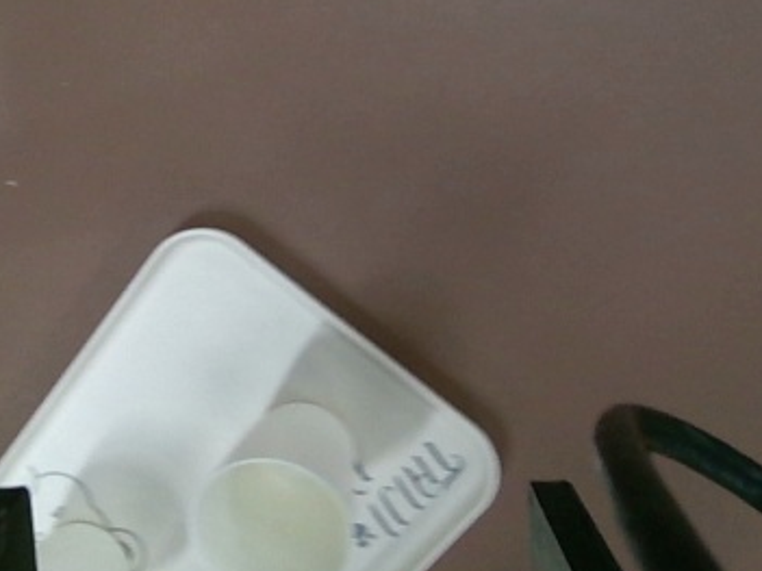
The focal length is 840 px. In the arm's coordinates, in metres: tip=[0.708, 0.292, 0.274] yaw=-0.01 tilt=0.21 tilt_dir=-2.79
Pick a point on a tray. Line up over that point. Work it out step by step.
Tray: pixel (205, 318)
Spot straight below the gripper: (412, 206)
Error right in the picture ~ -0.111 m
Error up in the picture ~ -0.063 m
Picture right, in the arm's axes = (cos(yaw), sin(yaw)) = (cos(-0.01), sin(-0.01)) = (1.000, -0.010)
Picture up, in the arm's axes = (-sin(yaw), cos(yaw)) = (0.010, 1.000)
Move = error right * picture right + error up * picture up = -0.111 * (1.000, -0.010) + (-0.063) * (0.010, 1.000) = (-0.112, -0.062) m
Goal = tip + move = (0.708, 0.292) + (-0.112, -0.062) = (0.596, 0.230) m
Length of the move = sqrt((-0.112)**2 + (-0.062)**2) = 0.128 m
Lined up before moving (within 0.02 m)? 0.128 >= 0.02, so no
